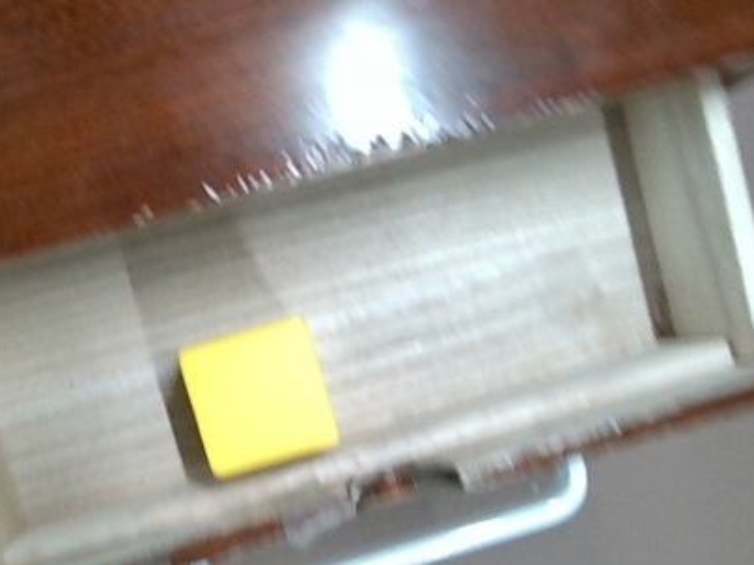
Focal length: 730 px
How far away does the drawer @ (527, 293) sit from the point where this was shot? Reply in plain English. Estimated at 32.1 cm.
How much jaw opening does the yellow block require? Reply in plain English. The yellow block: about 5.0 cm.
distance the handle @ (510, 511) and the yellow block @ (254, 381)
Reply in plain English. Close to 12.2 cm.
